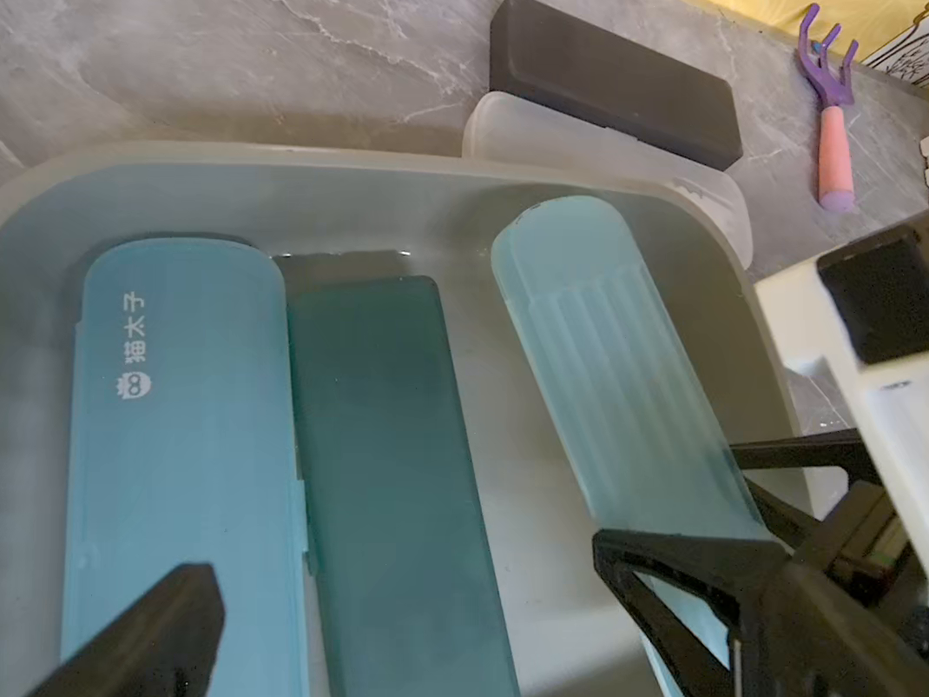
(1) how far is the light blue case located at (181, 456) in front of gripper along the direction its pointing
Solution: 0.098 metres.
(2) The light blue case located at (181, 456), left or right of the fingertips, and how much?
Solution: 0.110 metres left.
